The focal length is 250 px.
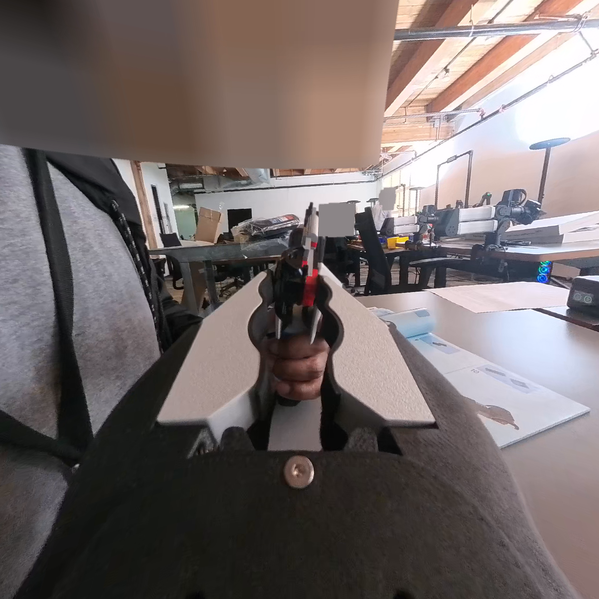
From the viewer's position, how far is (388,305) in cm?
57.7

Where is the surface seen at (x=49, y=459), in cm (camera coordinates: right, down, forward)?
(-13.1, 8.4, 13.1)

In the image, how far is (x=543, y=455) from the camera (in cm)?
19.7

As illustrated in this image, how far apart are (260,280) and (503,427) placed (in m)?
0.255

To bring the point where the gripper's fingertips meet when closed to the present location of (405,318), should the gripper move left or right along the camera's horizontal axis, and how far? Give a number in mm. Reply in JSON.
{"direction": "right", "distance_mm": 169}

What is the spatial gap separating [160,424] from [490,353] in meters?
0.412

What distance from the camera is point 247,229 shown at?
181.4 centimetres

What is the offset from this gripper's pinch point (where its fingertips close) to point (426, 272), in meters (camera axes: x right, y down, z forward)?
(0.639, -0.119, 1.108)

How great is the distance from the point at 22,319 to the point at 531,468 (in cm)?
34.0

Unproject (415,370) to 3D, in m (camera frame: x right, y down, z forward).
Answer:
(0.036, 0.022, 0.078)

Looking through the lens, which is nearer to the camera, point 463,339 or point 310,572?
point 310,572

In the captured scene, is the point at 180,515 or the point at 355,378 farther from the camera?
the point at 355,378

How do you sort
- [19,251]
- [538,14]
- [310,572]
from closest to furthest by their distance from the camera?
1. [310,572]
2. [19,251]
3. [538,14]

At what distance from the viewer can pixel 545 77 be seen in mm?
3562

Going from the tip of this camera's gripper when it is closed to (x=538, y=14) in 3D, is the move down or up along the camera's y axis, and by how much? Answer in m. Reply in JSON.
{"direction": "up", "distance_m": 3.506}

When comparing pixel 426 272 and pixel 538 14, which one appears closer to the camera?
pixel 426 272

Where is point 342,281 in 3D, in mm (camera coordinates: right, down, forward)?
(585, -244, 3425)

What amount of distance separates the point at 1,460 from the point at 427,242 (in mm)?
2062

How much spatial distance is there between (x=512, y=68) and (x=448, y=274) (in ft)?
10.719

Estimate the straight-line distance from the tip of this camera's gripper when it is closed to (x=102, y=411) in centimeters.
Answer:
15.8

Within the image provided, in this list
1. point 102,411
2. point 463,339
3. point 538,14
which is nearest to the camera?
point 102,411

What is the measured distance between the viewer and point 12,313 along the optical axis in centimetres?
12.5

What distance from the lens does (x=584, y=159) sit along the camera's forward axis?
3205 millimetres

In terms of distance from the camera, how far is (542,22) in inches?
104.49

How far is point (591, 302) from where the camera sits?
433 mm

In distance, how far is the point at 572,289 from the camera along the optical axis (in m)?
0.464

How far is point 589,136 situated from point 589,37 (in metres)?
1.074
